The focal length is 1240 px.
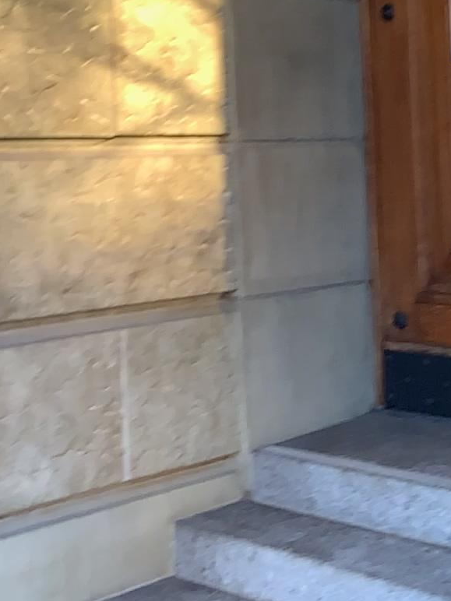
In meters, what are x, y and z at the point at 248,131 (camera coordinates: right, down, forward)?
(0.08, -0.55, 4.01)

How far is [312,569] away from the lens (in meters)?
3.47

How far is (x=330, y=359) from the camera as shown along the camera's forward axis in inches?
171

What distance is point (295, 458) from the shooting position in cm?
399

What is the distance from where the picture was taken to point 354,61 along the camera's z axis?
434 cm

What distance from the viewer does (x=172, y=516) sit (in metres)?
3.91

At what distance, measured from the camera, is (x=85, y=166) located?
362 cm

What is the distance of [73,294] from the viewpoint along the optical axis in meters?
3.63

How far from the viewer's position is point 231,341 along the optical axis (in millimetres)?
4030

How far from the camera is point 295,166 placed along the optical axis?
417cm
